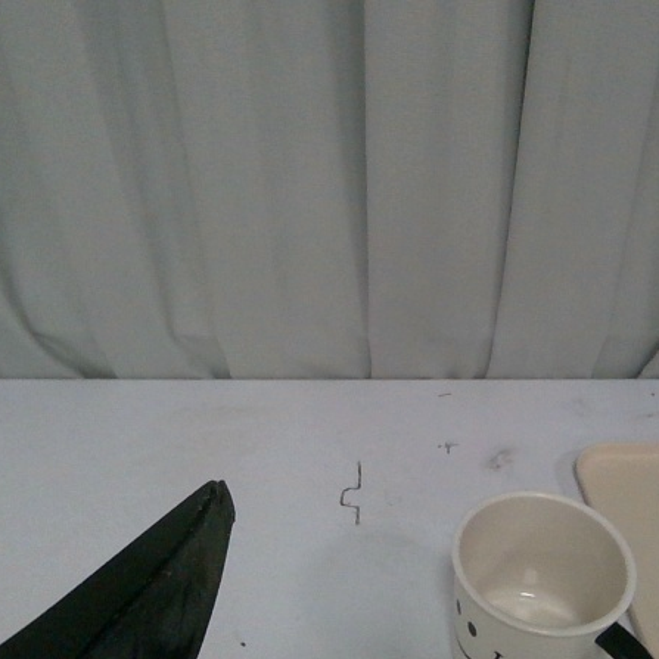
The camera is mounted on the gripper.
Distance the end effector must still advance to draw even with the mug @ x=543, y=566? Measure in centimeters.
Roughly 18.3 cm.
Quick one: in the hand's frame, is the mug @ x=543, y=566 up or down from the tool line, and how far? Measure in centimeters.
It's 23.2 cm down in the gripper's frame.
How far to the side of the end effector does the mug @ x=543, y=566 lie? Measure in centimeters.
My estimate is 7.9 cm right.
